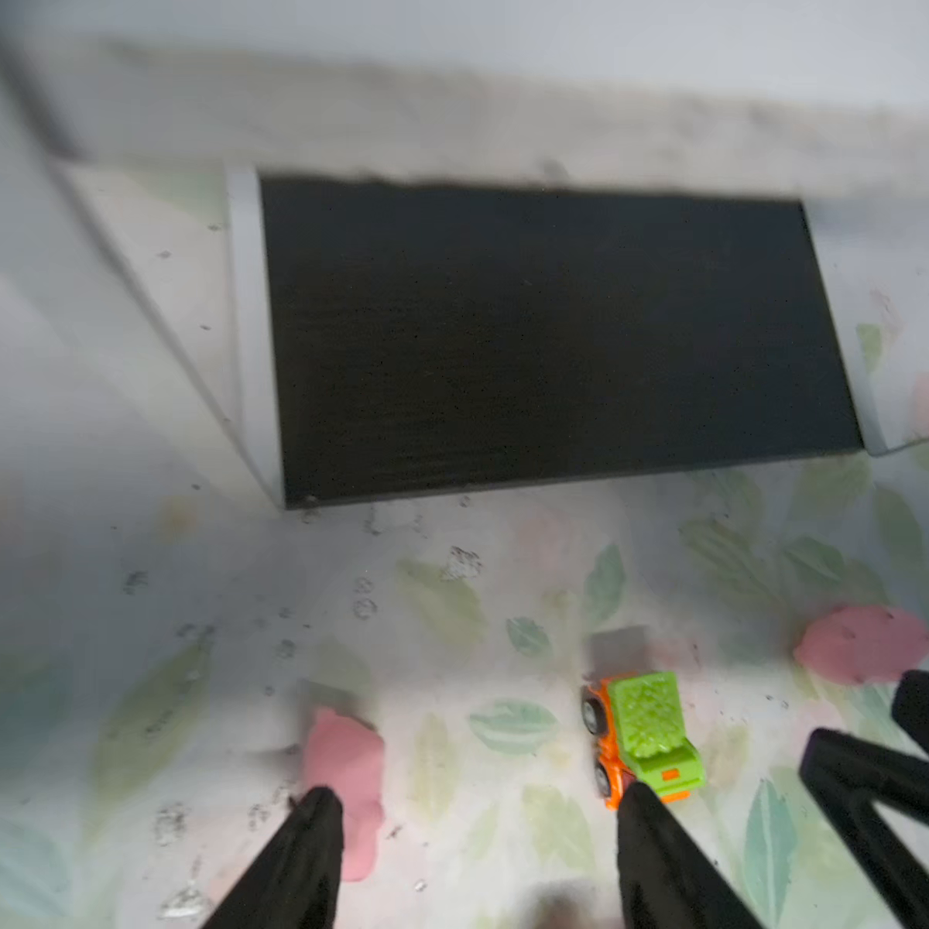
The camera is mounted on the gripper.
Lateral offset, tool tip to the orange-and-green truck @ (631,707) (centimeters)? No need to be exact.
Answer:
It's 6 centimeters to the right.
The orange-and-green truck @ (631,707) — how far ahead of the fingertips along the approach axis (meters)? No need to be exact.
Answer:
Around 0.08 meters to go.
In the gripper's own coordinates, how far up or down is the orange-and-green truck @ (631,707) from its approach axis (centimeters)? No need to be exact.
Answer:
It's 6 centimeters down.
